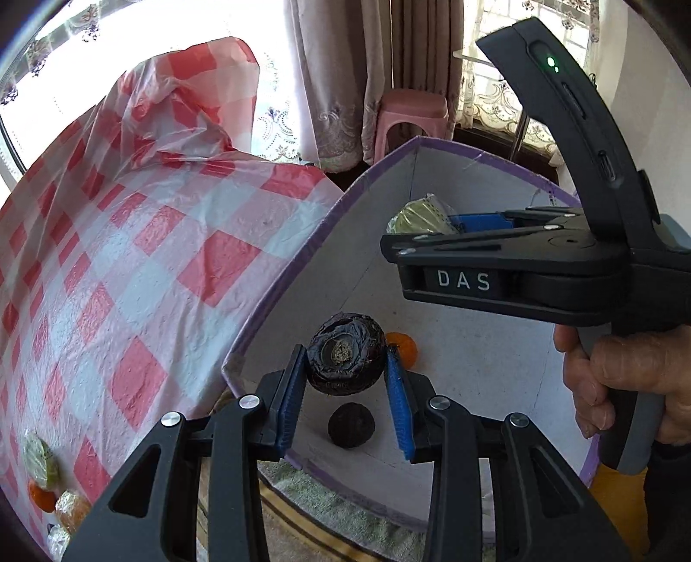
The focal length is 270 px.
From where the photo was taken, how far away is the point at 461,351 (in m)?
0.245

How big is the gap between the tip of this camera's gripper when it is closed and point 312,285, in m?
0.088

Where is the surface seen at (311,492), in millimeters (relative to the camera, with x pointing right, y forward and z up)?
(-21, 120, -119)

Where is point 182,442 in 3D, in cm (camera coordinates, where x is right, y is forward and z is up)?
(-4.7, 5.6, -4.5)

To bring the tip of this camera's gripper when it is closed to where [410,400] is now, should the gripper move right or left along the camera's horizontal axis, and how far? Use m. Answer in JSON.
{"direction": "right", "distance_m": 0.021}

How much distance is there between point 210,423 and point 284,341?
12.9cm

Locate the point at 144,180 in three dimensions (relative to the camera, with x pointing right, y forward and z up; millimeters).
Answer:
(-295, 282, 154)

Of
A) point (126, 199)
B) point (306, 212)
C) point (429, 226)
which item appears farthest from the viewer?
point (126, 199)

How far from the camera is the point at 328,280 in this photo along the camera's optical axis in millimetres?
229

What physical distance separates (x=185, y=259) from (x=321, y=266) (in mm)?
116

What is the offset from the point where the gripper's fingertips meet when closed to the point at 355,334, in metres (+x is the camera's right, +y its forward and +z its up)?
(0.004, -0.014, 0.014)

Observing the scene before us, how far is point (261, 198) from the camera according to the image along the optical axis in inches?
8.68

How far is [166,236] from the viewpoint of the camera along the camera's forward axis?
0.210m

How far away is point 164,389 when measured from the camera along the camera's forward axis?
135mm

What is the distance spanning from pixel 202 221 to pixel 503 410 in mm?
337

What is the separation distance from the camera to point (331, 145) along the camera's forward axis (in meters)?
1.011

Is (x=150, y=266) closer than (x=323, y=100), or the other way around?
(x=150, y=266)

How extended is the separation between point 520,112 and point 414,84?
0.695 meters

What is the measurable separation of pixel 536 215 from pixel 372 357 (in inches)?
4.93

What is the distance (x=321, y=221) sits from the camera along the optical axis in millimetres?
198

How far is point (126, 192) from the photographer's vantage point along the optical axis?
0.277 metres

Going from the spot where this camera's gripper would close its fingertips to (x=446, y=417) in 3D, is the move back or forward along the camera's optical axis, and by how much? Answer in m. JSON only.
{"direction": "back", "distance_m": 0.061}

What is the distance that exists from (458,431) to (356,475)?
115 millimetres

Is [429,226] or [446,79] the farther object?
[446,79]

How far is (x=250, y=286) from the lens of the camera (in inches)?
6.78

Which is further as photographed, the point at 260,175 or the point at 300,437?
the point at 260,175

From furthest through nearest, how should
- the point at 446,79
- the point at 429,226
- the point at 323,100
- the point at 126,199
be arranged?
1. the point at 446,79
2. the point at 323,100
3. the point at 126,199
4. the point at 429,226
